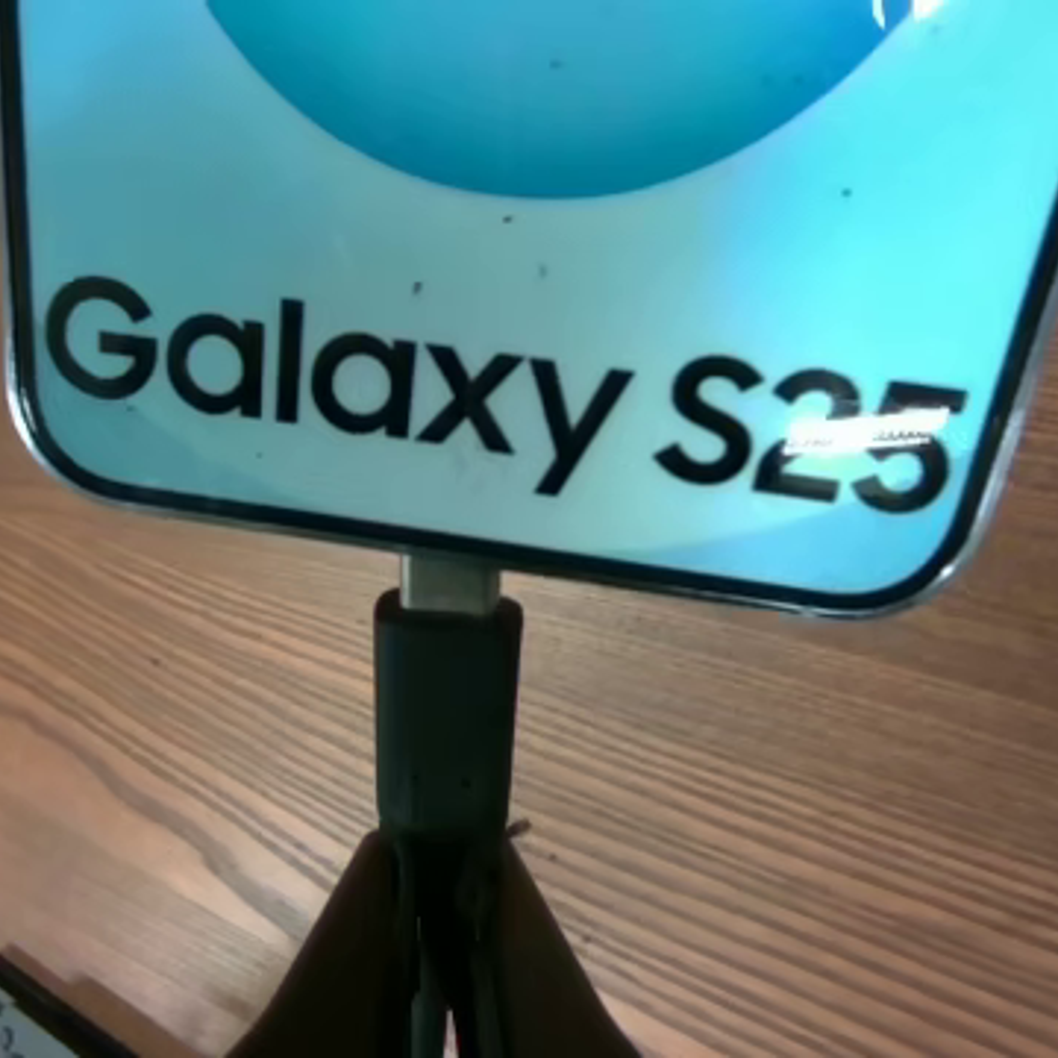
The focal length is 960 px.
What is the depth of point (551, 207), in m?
0.062
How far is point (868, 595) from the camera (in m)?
0.066
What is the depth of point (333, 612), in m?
0.429
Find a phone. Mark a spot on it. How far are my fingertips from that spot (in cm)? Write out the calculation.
Where the fingertips would meet: at (438, 876), depth ≈ 9.5 cm
Phone: at (551, 289), depth ≈ 6.4 cm
Ahead = object depth - fingertip depth = 6.4 - 9.5 = -3.1 cm
Right of the fingertips ≈ 0.8 cm
Down from the fingertips ≈ -5.1 cm
Total distance = sqrt(ahead^2 + right^2 + down^2) = sqrt((-3.1)^2 + 0.8^2 + (-5.1)^2) = 6.0 cm
